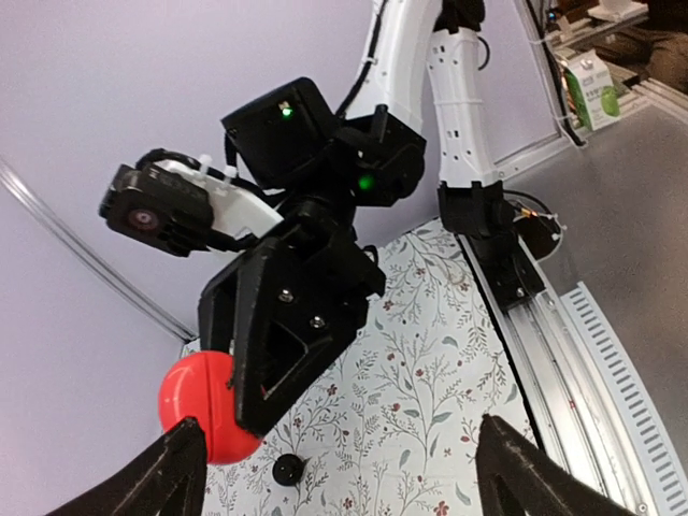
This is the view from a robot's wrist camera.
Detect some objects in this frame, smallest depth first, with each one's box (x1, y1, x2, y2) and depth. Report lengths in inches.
- black round knob: [272, 454, 304, 487], 17.7 in
- green and white package: [564, 51, 620, 130], 19.7 in

